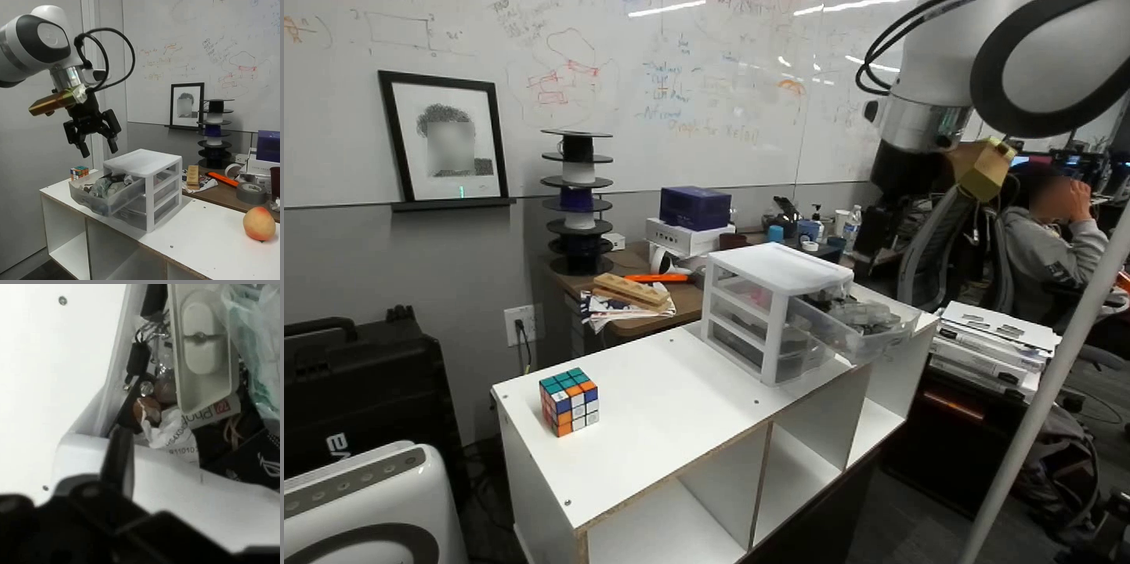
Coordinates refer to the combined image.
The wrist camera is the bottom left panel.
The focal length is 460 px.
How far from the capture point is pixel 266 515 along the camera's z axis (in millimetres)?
241

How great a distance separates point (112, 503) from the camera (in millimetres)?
114

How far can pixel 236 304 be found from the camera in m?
0.22

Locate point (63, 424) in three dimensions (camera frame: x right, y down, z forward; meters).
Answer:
(-0.077, 0.000, 0.470)

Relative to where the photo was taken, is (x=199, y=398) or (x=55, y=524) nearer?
(x=55, y=524)

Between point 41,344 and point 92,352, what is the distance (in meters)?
0.05

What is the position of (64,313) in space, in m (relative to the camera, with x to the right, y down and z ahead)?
(-0.065, -0.097, 0.406)

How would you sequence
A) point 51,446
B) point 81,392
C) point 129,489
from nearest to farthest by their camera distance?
point 129,489 → point 81,392 → point 51,446

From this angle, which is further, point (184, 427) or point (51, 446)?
point (51, 446)

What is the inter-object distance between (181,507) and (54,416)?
0.25 meters

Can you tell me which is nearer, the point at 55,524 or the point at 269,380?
the point at 55,524

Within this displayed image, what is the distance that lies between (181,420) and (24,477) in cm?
31.2

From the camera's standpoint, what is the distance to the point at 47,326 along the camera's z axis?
417mm

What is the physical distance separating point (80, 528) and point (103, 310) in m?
0.31

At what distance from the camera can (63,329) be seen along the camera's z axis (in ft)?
1.36

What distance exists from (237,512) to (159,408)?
0.08m

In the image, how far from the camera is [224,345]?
0.23 meters

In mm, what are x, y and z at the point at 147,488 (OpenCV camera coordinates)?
(4, 36, 252)

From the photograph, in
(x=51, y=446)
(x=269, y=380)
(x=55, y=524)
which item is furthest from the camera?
(x=51, y=446)

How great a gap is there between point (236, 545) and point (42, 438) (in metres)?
0.29

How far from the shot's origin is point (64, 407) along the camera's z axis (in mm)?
459

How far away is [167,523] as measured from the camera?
96 millimetres

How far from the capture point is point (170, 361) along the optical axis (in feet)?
0.85
